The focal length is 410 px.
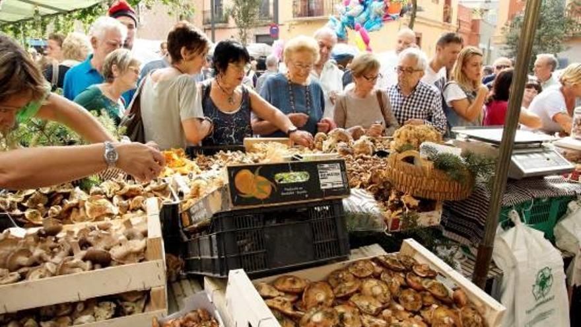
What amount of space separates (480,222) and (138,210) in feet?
6.16

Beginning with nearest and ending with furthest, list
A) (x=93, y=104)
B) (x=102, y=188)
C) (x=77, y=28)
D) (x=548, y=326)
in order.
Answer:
1. (x=102, y=188)
2. (x=548, y=326)
3. (x=93, y=104)
4. (x=77, y=28)

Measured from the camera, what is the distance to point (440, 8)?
78.8ft

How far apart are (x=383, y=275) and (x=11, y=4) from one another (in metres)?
10.4

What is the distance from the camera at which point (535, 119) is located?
13.7ft

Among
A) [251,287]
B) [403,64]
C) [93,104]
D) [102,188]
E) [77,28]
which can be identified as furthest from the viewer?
[77,28]

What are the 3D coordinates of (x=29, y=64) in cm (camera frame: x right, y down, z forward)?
(-90, -34, 140)

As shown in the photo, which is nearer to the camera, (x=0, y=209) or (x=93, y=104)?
(x=0, y=209)

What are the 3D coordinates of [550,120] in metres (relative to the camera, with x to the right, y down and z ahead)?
(2.91, -0.48, 4.57)

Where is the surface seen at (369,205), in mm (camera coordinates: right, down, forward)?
(381, 204, 1972)

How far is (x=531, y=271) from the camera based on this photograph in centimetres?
232

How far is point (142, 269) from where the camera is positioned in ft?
4.51

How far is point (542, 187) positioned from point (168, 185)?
7.69 feet

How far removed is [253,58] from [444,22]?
17097 millimetres

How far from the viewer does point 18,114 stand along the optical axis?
1561mm

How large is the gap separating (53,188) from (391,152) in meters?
1.76

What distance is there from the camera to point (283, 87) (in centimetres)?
370

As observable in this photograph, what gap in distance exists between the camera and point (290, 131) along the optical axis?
3.28 meters

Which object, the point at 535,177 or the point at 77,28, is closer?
the point at 535,177

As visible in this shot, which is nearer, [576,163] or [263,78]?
[576,163]

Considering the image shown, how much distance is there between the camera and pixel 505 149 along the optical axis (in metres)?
1.76

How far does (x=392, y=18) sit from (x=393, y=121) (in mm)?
7499

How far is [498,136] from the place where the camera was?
8.36 feet
